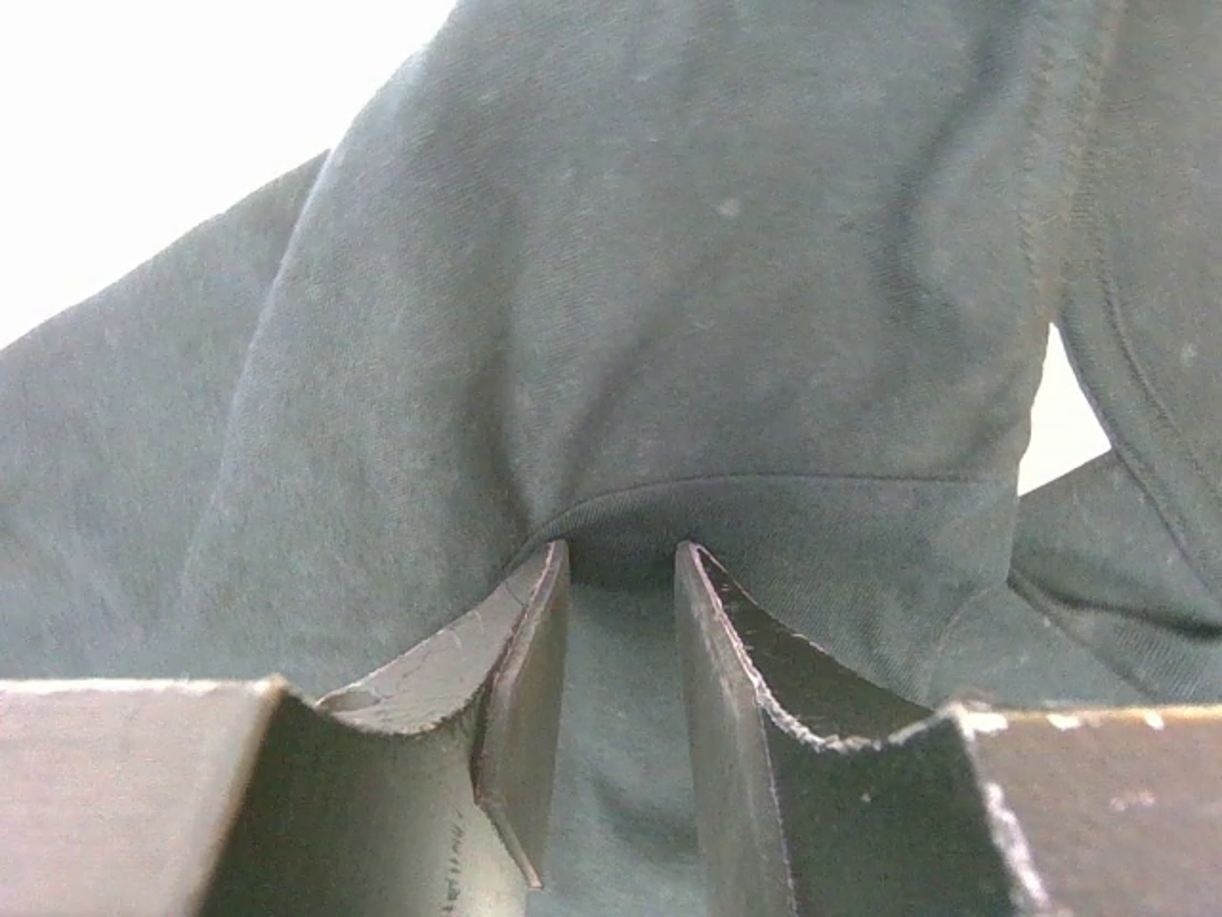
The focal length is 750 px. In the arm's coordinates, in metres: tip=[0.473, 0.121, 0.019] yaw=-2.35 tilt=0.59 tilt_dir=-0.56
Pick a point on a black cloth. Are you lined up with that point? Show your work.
Black cloth: pixel (642, 276)
Going straight down, the gripper lands at: (619, 560)
Error right in the image ≈ 0.005 m
Error up in the image ≈ 0.055 m
Image right, in the arm's axes = (cos(yaw), sin(yaw)) = (cos(-2.35), sin(-2.35)) = (-0.703, -0.711)
Image up, in the arm's axes = (-sin(yaw), cos(yaw)) = (0.711, -0.703)
Move = error right × image right + error up × image up = 0.005 × (-0.703, -0.711) + 0.055 × (0.711, -0.703) = (0.036, -0.042) m
New position = tip + move = (0.473, 0.121) + (0.036, -0.042) = (0.509, 0.079) m
Distance to move = √(0.036² + (-0.042)²) = 0.055 m
Lined up (within 0.02 m)? 0.055 ≥ 0.02, so no
